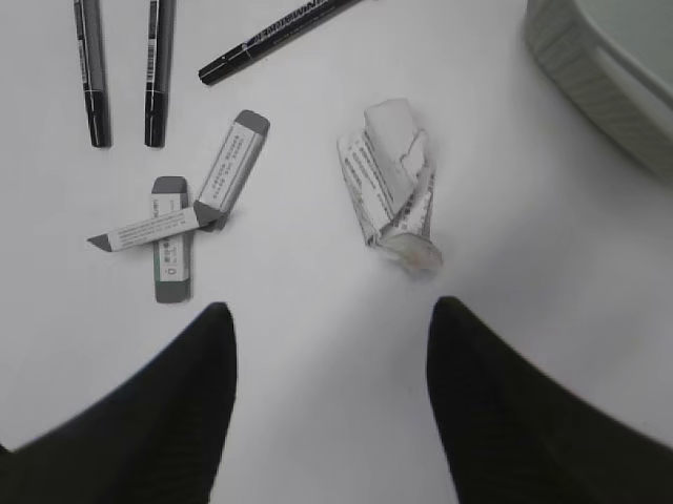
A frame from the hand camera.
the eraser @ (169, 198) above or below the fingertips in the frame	above
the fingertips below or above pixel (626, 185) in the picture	below
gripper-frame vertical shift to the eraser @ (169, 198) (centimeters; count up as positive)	-2.0
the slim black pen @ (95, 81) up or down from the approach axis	up
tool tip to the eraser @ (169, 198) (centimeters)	17.1
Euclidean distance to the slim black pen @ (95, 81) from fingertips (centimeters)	21.5
